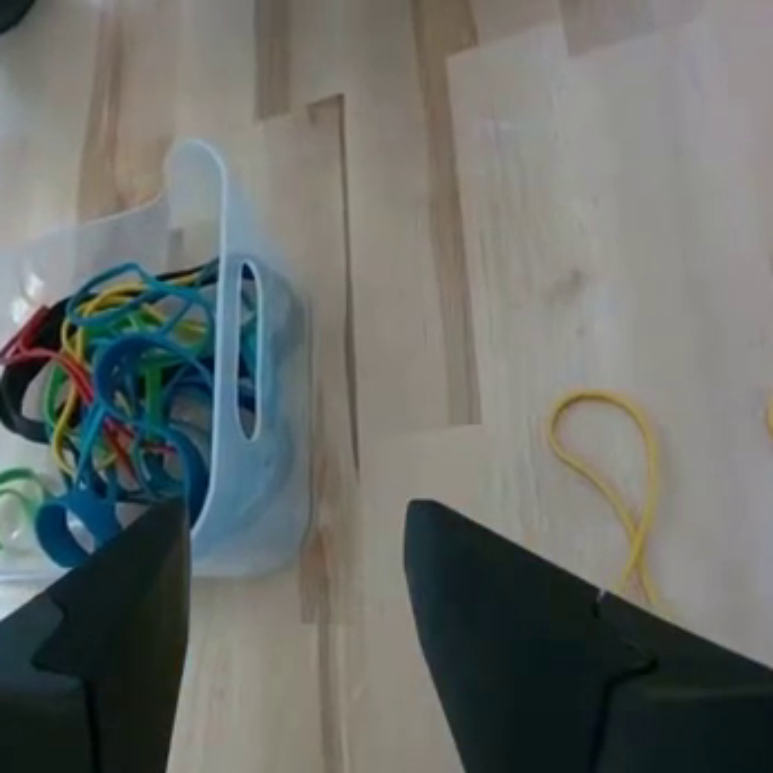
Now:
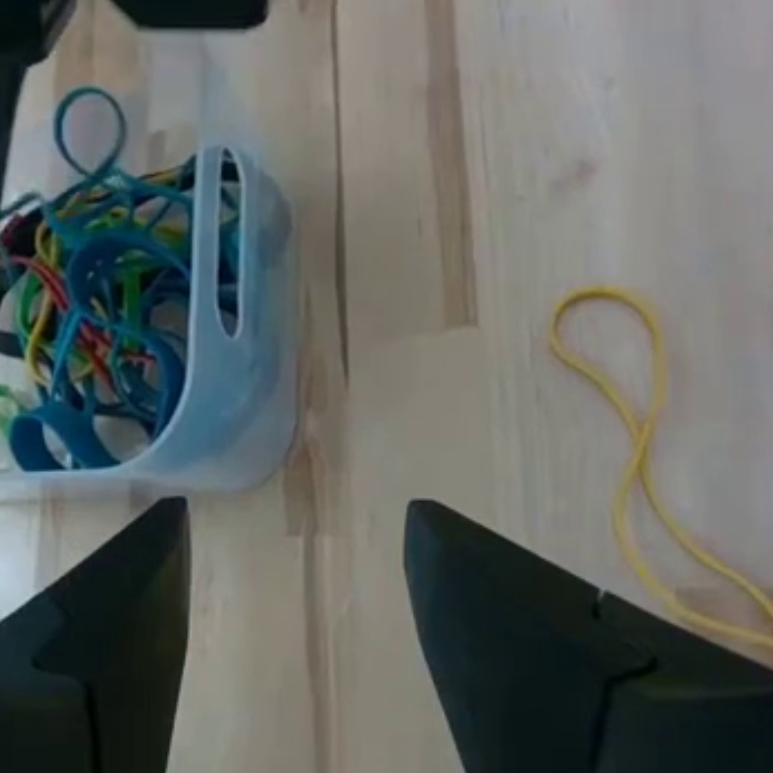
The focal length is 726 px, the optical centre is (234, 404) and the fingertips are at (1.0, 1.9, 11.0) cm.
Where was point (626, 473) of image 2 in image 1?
[624, 571]
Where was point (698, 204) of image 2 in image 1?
[683, 315]
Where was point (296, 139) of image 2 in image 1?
[307, 242]
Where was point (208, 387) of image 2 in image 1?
[228, 477]
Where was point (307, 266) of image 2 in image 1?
[318, 365]
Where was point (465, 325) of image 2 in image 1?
[469, 423]
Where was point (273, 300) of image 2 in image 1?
[288, 396]
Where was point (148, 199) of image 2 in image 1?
[168, 299]
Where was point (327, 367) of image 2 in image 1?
[339, 461]
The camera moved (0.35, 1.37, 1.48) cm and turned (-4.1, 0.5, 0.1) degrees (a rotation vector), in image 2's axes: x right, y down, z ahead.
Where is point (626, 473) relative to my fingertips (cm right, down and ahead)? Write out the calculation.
Same point in image 1: (624, 571)
Lens distortion: small
Without the rotation = (624, 571) rotated by (4.1, -0.5, -0.1) degrees = (611, 516)
Disparity in y = 516 - 473 = 43 px
Pixels from centre = 516 - 404 = 112 px
Depth = (focal length * move down - pixels from centre * move ahead) / disparity = (726 * 1.37 - 112 * 1.48) / 43 = (994.62 - 165.76) / 43 = 828.86 / 43 = 19.3 cm
Right of the camera = (x - centre x) * depth / focal length = (626 - 234) * 19.3 / 726 = 10.4 cm
Down from the camera = (y - centre y) * depth / focal length = (473 - 404) * 19.3 / 726 = 1.8 cm
Offset = (right, down, depth) - fingertips = (10.4, 1.8, 19.3) - (1.0, 1.9, 11.0) = (9.4, -0.1, 8.3) cm
Between the fingers? no
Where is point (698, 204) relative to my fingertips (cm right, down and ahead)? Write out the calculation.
Same point in image 1: (683, 315)
Lens distortion: small
Without the rotation = (683, 315) rotated by (4.1, -0.5, -0.1) degrees = (679, 262)
Disparity in y = 262 - 204 = 58 px
Pixels from centre = 262 - 404 = -142 px
Depth = (focal length * move down - pixels from centre * move ahead) / disparity = (726 * 1.37 - (-142) * 1.48) / 58 = (994.62 - (-210.16)) / 58 = 1204.78 / 58 = 20.8 cm
Right of the camera: about 13.5 cm
Down from the camera: about -5.8 cm
Offset = (right, down, depth) - fingertips = (13.5, -5.8, 20.8) - (1.0, 1.9, 11.0) = (12.5, -7.7, 9.8) cm
Between the fingers? no
